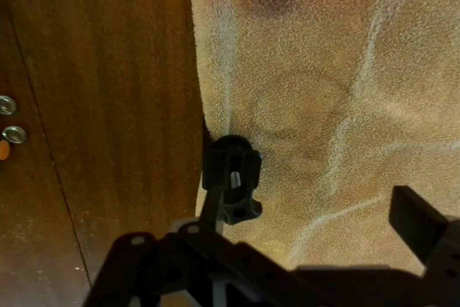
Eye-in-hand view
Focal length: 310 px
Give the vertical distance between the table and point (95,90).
0.000 meters
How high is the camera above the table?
0.296 meters
